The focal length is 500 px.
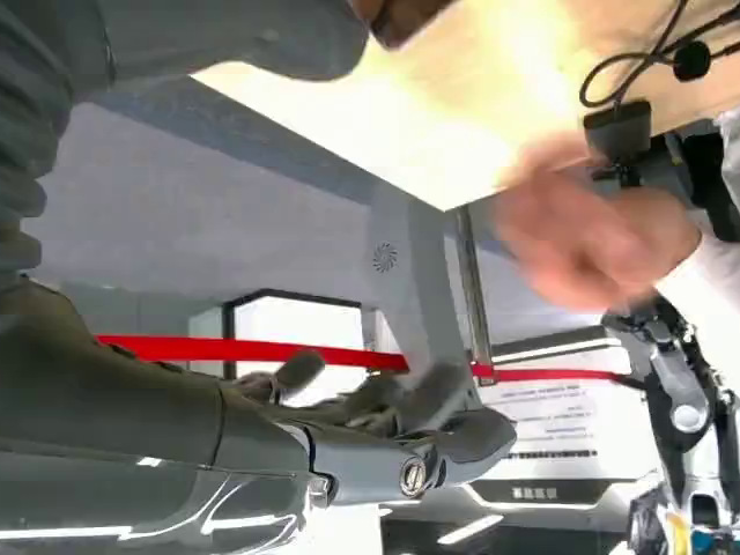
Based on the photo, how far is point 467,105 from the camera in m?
0.397

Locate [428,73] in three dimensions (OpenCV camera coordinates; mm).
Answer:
(42, -145, 354)

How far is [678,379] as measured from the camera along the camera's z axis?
1.598m

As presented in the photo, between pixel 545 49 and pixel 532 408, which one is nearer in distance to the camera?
pixel 545 49

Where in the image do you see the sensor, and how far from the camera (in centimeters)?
(616, 123), 41.4 centimeters

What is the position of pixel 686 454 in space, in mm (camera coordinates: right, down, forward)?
(1016, 571, 1566)

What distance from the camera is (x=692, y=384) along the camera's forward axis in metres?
1.579

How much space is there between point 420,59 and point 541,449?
8.052 metres

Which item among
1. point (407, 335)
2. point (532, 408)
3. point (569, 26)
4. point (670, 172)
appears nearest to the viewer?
point (569, 26)

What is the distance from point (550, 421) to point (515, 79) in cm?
786.8

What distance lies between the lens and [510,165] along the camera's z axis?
50.3cm

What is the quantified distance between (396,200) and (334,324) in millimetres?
2541

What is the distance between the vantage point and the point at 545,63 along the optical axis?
355mm

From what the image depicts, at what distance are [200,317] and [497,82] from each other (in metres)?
3.986

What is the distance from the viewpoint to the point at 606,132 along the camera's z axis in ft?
1.401

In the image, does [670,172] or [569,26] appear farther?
[670,172]

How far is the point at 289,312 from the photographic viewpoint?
368.0 cm

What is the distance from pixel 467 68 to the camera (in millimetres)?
355
